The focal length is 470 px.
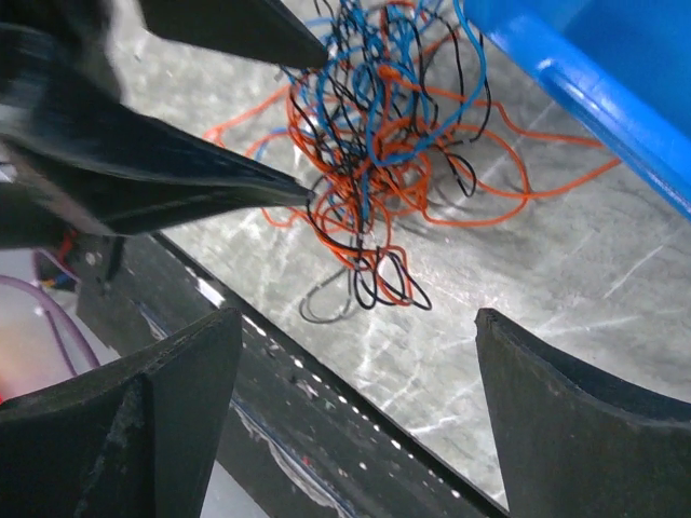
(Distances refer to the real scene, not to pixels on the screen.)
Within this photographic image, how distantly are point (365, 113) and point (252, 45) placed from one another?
6.6cm

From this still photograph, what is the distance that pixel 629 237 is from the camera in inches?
7.43

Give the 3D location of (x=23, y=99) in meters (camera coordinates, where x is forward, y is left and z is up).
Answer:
(0.101, 0.067, 0.033)

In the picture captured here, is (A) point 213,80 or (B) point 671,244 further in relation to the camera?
(A) point 213,80

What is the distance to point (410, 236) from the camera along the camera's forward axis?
0.25 m

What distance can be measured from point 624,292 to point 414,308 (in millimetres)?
103

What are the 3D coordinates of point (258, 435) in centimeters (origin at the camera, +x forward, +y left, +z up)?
(32.9, 6.0, -12.2)

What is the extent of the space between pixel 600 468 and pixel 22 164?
147 mm

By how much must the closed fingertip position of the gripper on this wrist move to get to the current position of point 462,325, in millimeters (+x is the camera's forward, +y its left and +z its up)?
(87, -56, -16)

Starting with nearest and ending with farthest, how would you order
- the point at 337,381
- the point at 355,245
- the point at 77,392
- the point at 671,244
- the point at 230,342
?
the point at 77,392 < the point at 230,342 < the point at 671,244 < the point at 355,245 < the point at 337,381

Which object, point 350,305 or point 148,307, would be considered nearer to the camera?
point 350,305

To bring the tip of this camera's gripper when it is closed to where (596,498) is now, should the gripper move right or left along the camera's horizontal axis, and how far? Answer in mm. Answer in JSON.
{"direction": "right", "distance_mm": 33}

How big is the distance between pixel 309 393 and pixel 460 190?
0.528 ft

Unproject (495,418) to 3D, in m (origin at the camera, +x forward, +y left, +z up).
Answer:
(0.122, -0.040, -0.042)

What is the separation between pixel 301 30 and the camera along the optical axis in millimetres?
186

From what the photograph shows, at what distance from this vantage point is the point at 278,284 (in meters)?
0.31

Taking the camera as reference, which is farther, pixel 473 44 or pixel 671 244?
pixel 473 44

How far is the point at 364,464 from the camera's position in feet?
0.92

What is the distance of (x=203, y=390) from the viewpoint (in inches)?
4.56

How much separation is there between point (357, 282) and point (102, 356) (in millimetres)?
304

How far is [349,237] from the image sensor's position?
0.27 m

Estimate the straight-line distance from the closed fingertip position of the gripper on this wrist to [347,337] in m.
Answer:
0.14

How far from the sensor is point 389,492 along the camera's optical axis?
0.886ft

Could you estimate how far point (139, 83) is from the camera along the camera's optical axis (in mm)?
389

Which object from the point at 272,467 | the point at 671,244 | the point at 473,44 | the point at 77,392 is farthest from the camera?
the point at 272,467

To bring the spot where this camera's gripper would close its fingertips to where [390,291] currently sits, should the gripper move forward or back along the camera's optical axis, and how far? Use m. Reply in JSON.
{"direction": "forward", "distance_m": 0.107}

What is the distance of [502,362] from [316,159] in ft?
0.58
